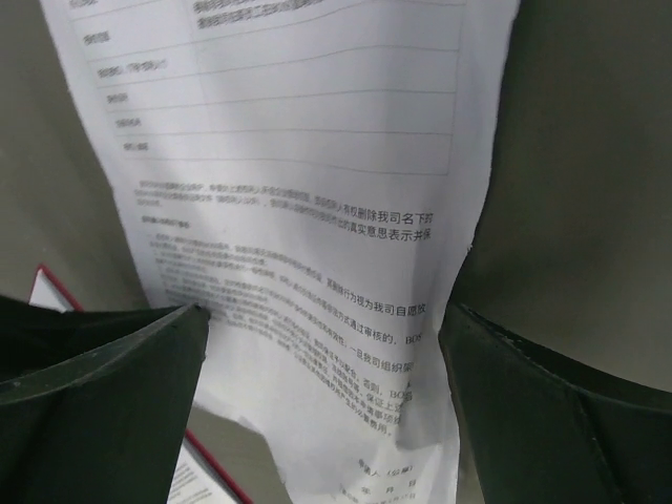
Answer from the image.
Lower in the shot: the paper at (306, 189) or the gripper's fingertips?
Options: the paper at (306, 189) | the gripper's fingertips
the gripper's fingertips

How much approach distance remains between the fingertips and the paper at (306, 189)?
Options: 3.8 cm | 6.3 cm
3.8 cm

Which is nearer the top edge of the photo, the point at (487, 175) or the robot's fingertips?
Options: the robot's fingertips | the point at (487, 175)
the point at (487, 175)

